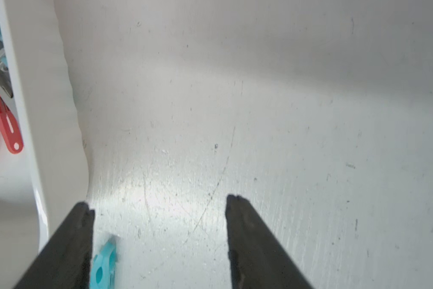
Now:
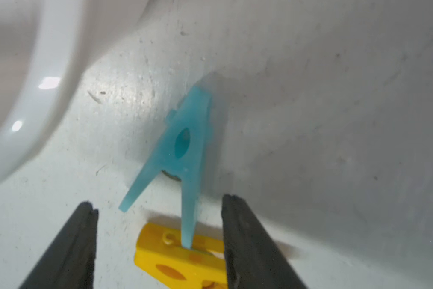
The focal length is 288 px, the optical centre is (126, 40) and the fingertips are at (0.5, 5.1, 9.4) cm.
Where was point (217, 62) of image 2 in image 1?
[117, 230]
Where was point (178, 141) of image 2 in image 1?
[97, 274]
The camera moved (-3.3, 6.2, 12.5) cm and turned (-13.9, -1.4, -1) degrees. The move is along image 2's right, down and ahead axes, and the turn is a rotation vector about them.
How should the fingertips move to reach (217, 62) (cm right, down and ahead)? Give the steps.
In image 1: (117, 230)
Lens distortion: small
Without the rotation = (117, 230) rotated by (13.9, 1.4, 1) degrees = (122, 142)
Parallax in x = 122 - 217 = -95 px
Pixels from centre = 122 - 126 = -4 px
Depth = (focal length · move right - pixels from centre · move ahead) / parallax = (288 · (-3.3) - (-4) · 12.5) / (-95) = (-950.4 - (-50)) / (-95) = -900.4 / (-95) = 9.5 cm
Right of the camera = (x - centre x) · depth / focal length = (217 - 126) · 9.5 / 288 = 3.0 cm
Down from the camera = (y - centre y) · depth / focal length = (62 - 40) · 9.5 / 288 = 0.7 cm
Offset = (right, down, depth) - fingertips = (3.0, 0.7, 9.5) - (0.5, 5.1, 9.4) = (2.5, -4.4, 0.1) cm
Between the fingers? no
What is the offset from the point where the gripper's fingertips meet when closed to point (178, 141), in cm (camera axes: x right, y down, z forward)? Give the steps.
In image 1: (97, 274)
Lens distortion: small
Without the rotation = (97, 274) rotated by (13.9, 1.4, 1) degrees = (105, 175)
Parallax in x = 105 - 178 = -73 px
Pixels from centre = 105 - 126 = -21 px
Depth = (focal length · move right - pixels from centre · move ahead) / parallax = (288 · (-3.3) - (-21) · 12.5) / (-73) = (-950.4 - (-262.5)) / (-73) = -687.9 / (-73) = 9.4 cm
Right of the camera ≈ 1.7 cm
Down from the camera ≈ 3.1 cm
Offset = (right, down, depth) - fingertips = (1.7, 3.1, 9.4) - (0.5, 5.1, 9.4) = (1.2, -2.0, 0.0) cm
Between the fingers? no
